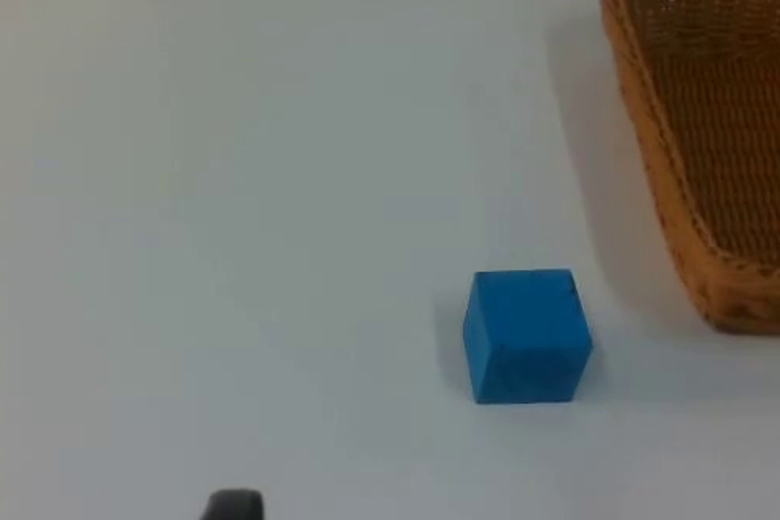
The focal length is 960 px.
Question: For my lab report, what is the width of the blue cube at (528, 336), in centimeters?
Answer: I'd say 6.6 centimeters.

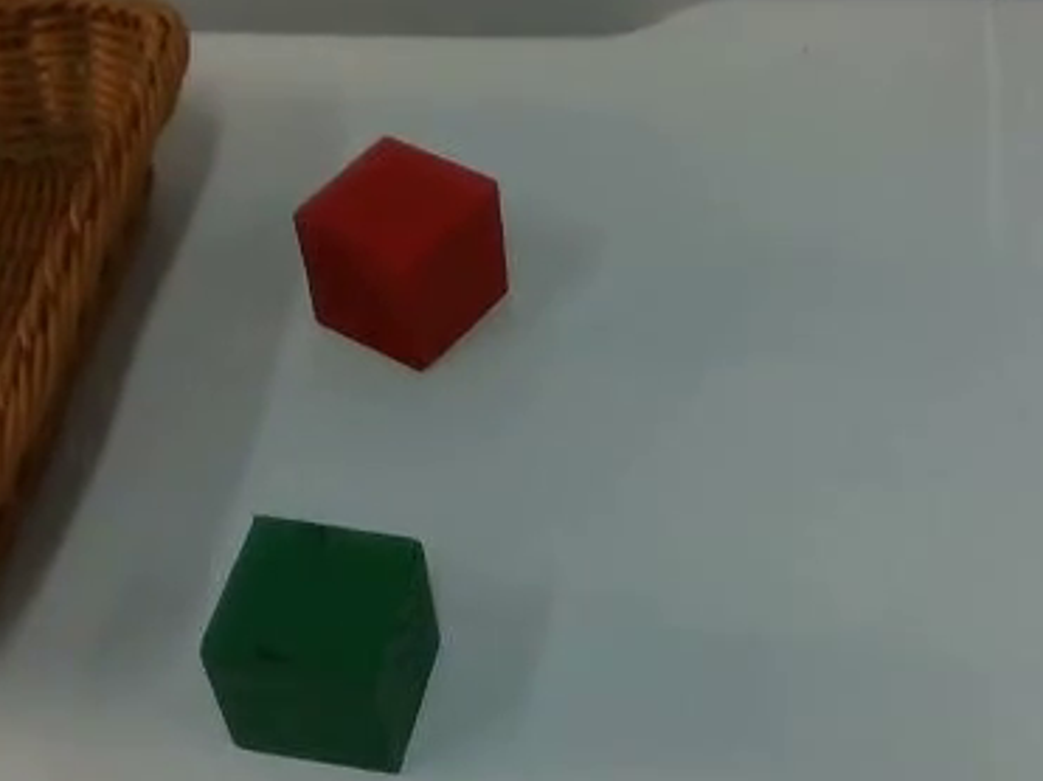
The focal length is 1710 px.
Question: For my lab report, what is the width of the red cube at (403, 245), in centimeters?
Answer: I'd say 7.5 centimeters.

